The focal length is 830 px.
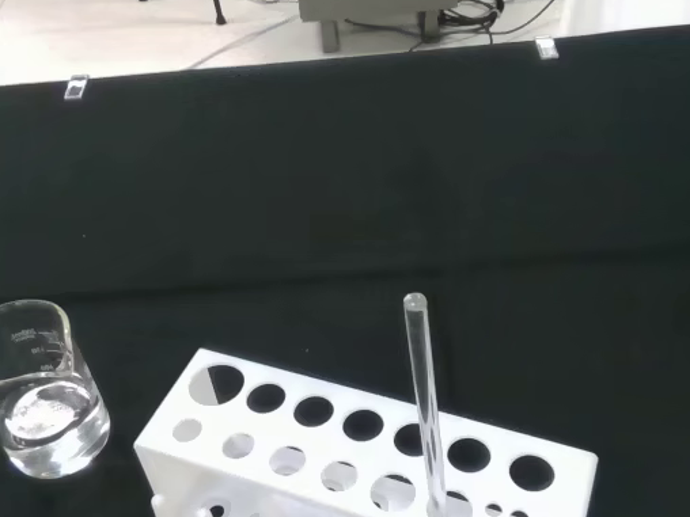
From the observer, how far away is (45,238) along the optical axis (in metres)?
0.709

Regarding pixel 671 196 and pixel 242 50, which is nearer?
pixel 671 196

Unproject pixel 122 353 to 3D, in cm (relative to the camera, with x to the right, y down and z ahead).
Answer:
(-16.0, 6.9, 60.4)

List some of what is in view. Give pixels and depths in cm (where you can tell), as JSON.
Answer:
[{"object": "small clear glass beaker", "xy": [29, 391]}, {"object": "clear glass rod", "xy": [425, 405]}, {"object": "white test tube rack", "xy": [366, 474], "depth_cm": 41.1}]

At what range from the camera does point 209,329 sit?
0.615m

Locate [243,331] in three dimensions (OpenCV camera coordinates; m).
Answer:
(-0.074, 0.054, 0.610)

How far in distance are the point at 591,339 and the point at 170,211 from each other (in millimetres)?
367

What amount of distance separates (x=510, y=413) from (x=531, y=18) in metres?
2.214

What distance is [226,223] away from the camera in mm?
706

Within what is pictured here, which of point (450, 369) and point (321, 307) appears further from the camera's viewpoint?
point (321, 307)

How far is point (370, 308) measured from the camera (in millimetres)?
618

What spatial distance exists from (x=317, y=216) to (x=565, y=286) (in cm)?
21.4

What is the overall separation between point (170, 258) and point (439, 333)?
232 millimetres

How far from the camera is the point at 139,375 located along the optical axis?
587mm

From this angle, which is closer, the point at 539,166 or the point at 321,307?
the point at 321,307

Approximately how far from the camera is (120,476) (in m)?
0.527

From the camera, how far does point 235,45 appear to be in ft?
8.184

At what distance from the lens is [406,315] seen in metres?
0.276
